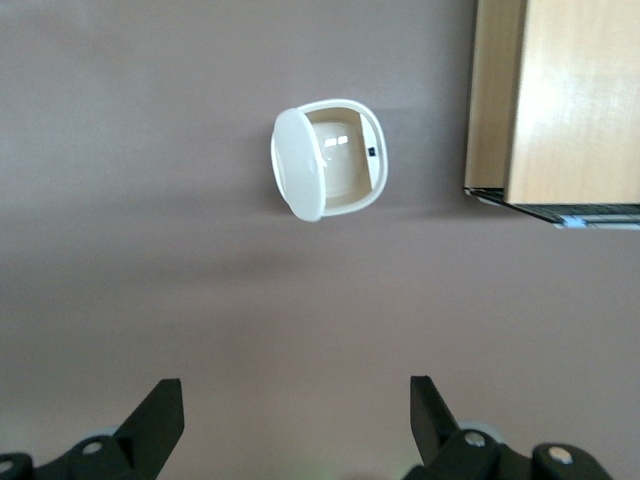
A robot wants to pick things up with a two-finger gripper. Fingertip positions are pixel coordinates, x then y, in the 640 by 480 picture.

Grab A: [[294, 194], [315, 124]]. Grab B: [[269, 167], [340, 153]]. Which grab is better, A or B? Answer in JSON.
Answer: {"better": "B", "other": "slips"}

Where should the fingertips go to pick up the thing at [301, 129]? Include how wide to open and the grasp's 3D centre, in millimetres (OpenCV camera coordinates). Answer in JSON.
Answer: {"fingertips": [[272, 179], [337, 174]], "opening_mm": 66, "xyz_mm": [-19, -64, 389]}

